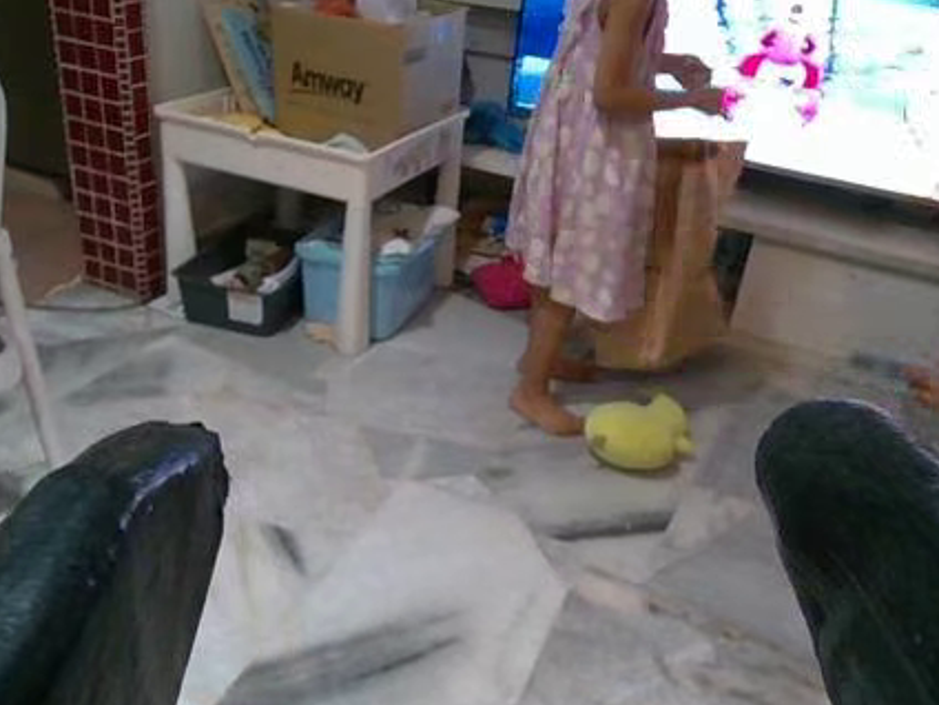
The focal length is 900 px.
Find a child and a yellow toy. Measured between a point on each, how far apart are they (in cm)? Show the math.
Child: at (583, 198), depth ~ 143.3 cm
Yellow toy: at (627, 435), depth ~ 150.7 cm
Offset in the image plane ~ 39.2 cm
Depth offset = 150.7 - 143.3 = 7.4 cm
Distance = sqrt(offset in the image plane**2 + depth offset**2) = sqrt(39.2**2 + 7.4**2) = 39.9 cm
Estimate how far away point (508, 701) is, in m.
1.09
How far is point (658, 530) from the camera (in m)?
1.40
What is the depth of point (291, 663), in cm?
111.4
